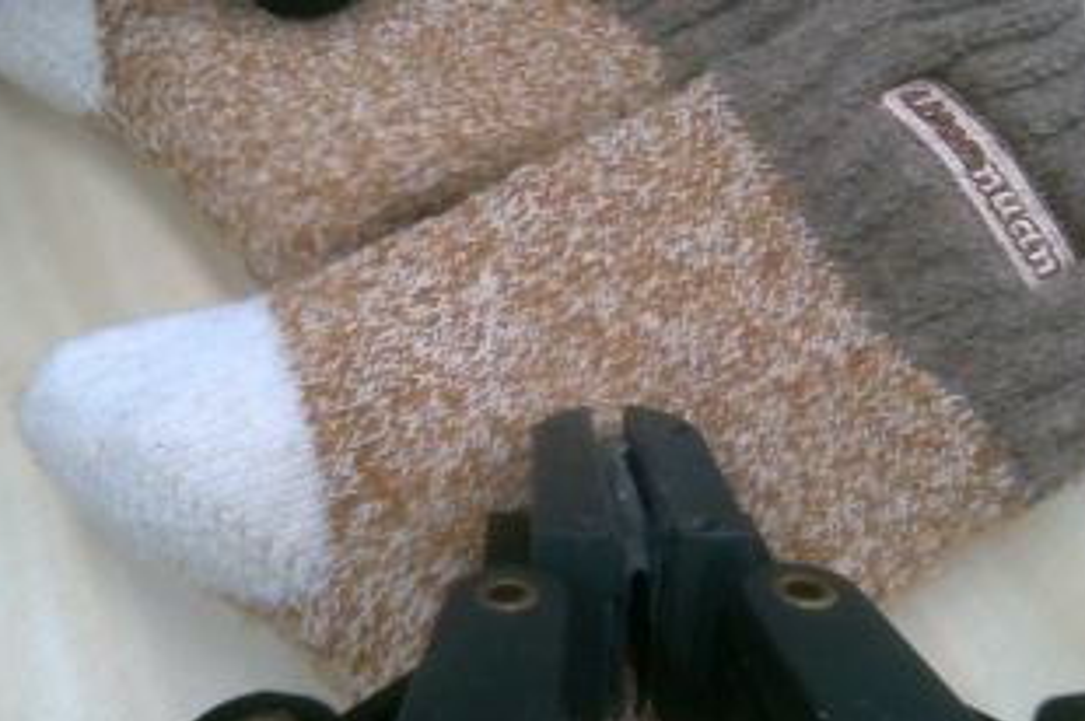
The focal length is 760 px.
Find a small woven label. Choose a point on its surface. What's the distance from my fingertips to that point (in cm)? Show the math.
Where the fingertips would meet: pixel (598, 464), depth ≈ 11.2 cm
Small woven label: pixel (981, 180), depth ≈ 12.0 cm
Ahead = object depth - fingertip depth = 12.0 - 11.2 = 0.8 cm
Right of the fingertips ≈ 6.2 cm
Down from the fingertips ≈ -4.5 cm
Distance = √(ahead² + right² + down²) = √(0.8² + 6.2² + (-4.5)²) = 7.7 cm
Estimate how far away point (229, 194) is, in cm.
13.2
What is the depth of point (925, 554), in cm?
10.7
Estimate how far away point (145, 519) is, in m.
0.10
